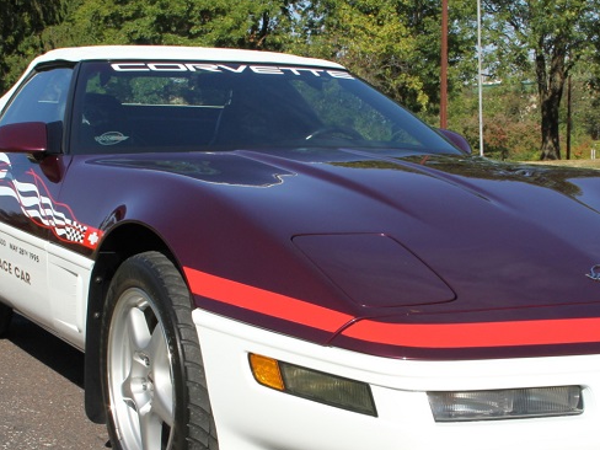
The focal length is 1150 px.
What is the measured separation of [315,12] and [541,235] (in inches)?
1885

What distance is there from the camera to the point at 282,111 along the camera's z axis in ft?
14.9

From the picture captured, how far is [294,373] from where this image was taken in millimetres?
2769

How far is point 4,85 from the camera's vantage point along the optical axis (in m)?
42.1

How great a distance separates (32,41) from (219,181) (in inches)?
1632

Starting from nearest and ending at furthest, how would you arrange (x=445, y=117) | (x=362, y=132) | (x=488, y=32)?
1. (x=362, y=132)
2. (x=445, y=117)
3. (x=488, y=32)

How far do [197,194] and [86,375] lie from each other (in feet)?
2.55

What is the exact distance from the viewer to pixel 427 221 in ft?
10.5

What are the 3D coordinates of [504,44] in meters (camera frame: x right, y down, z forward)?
(7.81, -6.86, 44.07)

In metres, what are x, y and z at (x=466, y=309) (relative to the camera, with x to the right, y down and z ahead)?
(0.40, 0.20, 2.76)

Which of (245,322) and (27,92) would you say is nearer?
(245,322)

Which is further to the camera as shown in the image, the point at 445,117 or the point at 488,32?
the point at 488,32

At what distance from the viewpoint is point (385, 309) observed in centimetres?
272

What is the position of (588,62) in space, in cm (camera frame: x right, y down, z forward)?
(1070, -603, 4275)

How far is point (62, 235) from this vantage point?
4.01 metres

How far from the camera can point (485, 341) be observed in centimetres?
267

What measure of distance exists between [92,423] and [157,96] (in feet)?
4.24

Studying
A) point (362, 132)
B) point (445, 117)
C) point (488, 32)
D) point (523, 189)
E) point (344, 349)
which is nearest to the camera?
point (344, 349)

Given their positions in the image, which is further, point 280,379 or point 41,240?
point 41,240

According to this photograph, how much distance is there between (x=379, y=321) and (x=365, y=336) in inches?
2.0

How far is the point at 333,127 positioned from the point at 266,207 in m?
1.37

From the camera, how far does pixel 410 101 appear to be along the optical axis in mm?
49089

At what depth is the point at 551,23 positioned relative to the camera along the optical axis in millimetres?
40871
